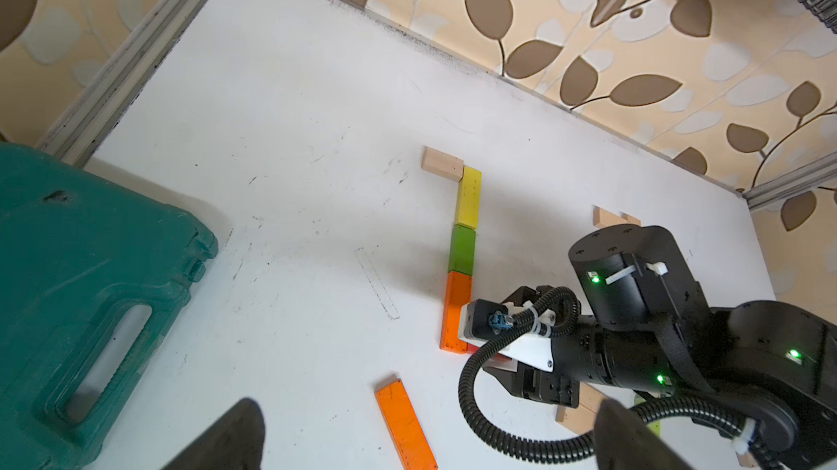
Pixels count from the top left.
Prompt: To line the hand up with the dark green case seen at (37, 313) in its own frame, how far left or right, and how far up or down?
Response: The sideways and vertical offset from the gripper's axis to the dark green case seen at (37, 313) is 11.2 in to the left and 3.3 in down.

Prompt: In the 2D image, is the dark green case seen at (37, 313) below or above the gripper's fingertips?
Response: The dark green case seen at (37, 313) appears above the gripper's fingertips in the 2D image.

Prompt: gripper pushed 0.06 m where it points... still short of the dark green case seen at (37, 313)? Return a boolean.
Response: True

